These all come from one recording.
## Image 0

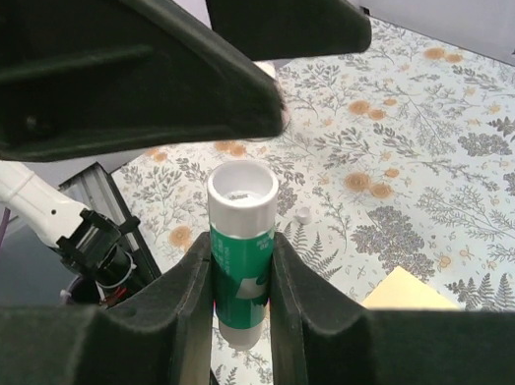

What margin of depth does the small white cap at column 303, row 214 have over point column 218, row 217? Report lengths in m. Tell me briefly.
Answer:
Something like 0.500 metres.
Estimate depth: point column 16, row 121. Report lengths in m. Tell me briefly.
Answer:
0.105 metres from the camera.
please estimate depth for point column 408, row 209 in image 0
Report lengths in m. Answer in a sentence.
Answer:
The camera is 0.563 metres from point column 408, row 209 in image 0.
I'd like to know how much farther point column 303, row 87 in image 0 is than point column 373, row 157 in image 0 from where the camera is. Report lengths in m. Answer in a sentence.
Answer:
I'd say 0.169 metres.
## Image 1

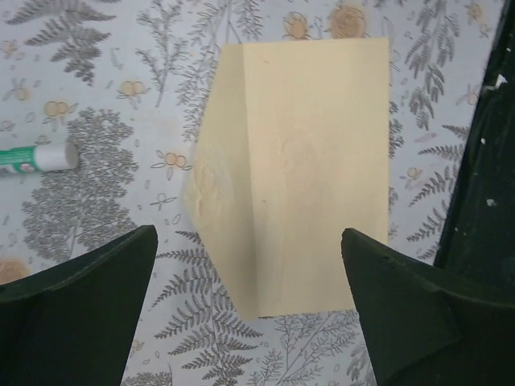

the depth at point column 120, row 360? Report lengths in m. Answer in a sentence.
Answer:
It's roughly 0.111 metres from the lens.
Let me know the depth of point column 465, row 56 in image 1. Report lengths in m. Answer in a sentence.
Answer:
Point column 465, row 56 in image 1 sits about 0.241 metres away.
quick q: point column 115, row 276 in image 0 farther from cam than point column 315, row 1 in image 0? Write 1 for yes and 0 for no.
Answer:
1
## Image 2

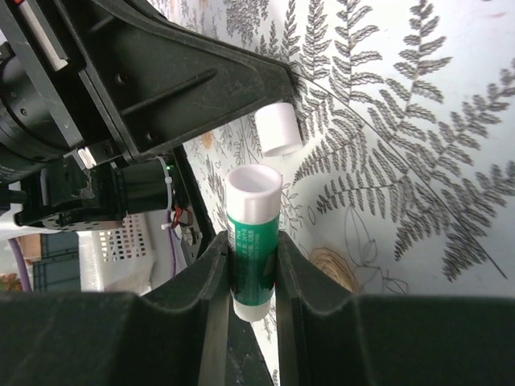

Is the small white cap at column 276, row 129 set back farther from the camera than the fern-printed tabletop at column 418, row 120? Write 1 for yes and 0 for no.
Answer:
1
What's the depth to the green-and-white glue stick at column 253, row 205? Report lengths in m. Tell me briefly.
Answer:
Approximately 0.102 metres.
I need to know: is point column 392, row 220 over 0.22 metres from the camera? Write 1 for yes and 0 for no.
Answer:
0
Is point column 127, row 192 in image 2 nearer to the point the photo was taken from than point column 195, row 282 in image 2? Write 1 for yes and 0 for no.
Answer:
0
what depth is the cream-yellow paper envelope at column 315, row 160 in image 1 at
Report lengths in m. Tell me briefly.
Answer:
0.250 metres from the camera.
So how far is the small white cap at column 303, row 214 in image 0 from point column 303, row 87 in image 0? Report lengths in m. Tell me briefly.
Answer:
Estimated: 0.328 metres.
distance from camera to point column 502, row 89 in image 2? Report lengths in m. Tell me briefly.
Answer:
Somewhere near 0.079 metres.
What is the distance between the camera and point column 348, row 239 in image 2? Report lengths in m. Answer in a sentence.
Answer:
It's about 0.136 metres away.
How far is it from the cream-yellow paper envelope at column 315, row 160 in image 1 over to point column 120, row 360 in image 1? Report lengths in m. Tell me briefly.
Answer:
Close to 0.190 metres.
